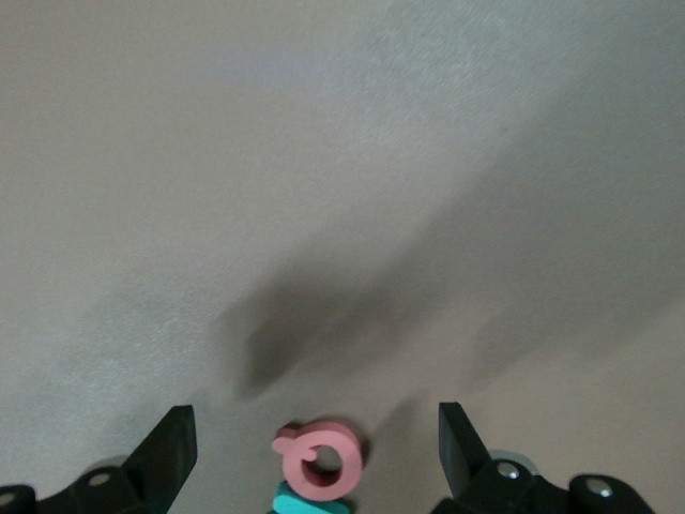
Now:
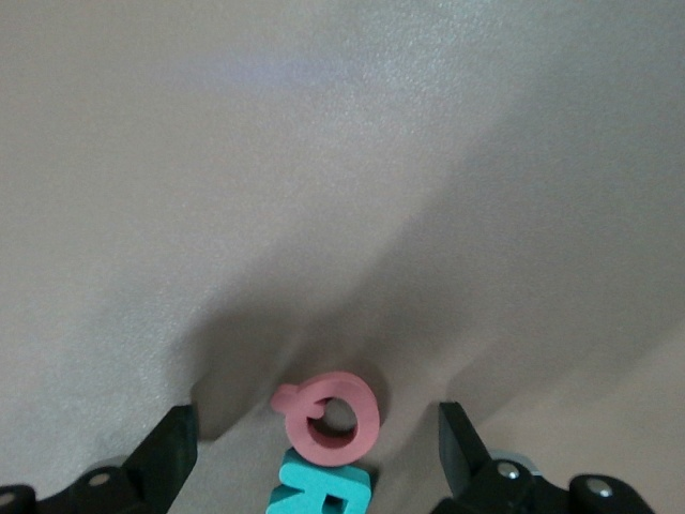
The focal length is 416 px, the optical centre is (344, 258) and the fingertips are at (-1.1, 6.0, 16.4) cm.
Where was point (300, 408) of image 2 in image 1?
[297, 451]
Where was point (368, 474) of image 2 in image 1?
[348, 509]
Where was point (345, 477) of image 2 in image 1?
[329, 510]
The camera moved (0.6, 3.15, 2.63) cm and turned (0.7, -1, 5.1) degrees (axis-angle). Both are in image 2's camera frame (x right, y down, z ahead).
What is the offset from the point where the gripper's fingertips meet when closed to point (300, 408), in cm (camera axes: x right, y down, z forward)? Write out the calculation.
Same point in image 1: (297, 451)
Lens distortion: small
Without the rotation = (297, 451) rotated by (-0.7, 1, -5.1) degrees = (322, 460)
Disparity in y = 460 - 408 = 52 px
Pixels from centre = 460 - 258 = 202 px
Depth = (focal length * move down - pixels from centre * move ahead) / disparity = (416 * 3.15 - 202 * 2.63) / 52 = (1310.4 - 531.26) / 52 = 779.14 / 52 = 15.0 cm
Right of the camera = (x - centre x) * depth / focal length = (300 - 344) * 15.0 / 416 = -1.6 cm
Down from the camera = (y - centre y) * depth / focal length = (408 - 258) * 15.0 / 416 = 5.4 cm
Offset = (right, down, depth) - fingertips = (-1.6, 5.4, 15.0) - (-1.1, 6.0, 16.4) = (-0.5, -0.6, -1.4) cm
Between the fingers? yes
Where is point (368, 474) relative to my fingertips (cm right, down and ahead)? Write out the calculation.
Same point in image 1: (348, 509)
Lens distortion: small
Without the rotation = (348, 509) rotated by (-0.7, 1, -5.1) degrees = (378, 514)
Disparity in y = 514 - 474 = 40 px
Pixels from centre = 514 - 258 = 256 px
Depth = (focal length * move down - pixels from centre * move ahead) / disparity = (416 * 3.15 - 256 * 2.63) / 40 = (1310.4 - 673.28) / 40 = 637.12 / 40 = 15.9 cm
Right of the camera = (x - centre x) * depth / focal length = (368 - 344) * 15.9 / 416 = 0.9 cm
Down from the camera = (y - centre y) * depth / focal length = (474 - 258) * 15.9 / 416 = 8.3 cm
Offset = (right, down, depth) - fingertips = (0.9, 8.3, 15.9) - (-1.1, 6.0, 16.4) = (2.0, 2.3, -0.5) cm
Between the fingers? no
